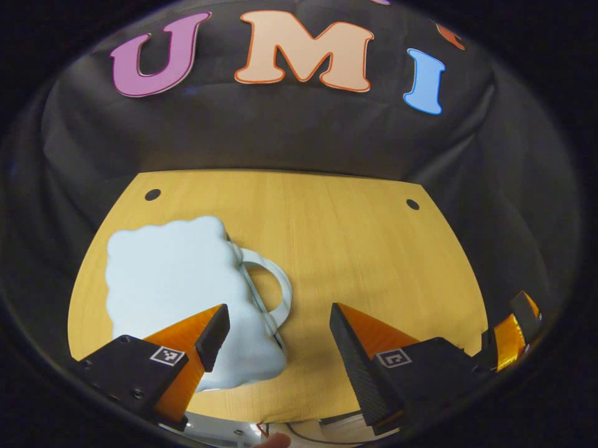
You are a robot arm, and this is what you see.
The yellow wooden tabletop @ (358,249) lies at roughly 459 millimeters from the camera.
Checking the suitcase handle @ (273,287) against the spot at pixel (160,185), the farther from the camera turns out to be the spot at pixel (160,185).
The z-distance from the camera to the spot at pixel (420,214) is 608 millimeters.
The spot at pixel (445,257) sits 485 millimeters from the camera.
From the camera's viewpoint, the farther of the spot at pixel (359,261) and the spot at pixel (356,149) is the spot at pixel (356,149).
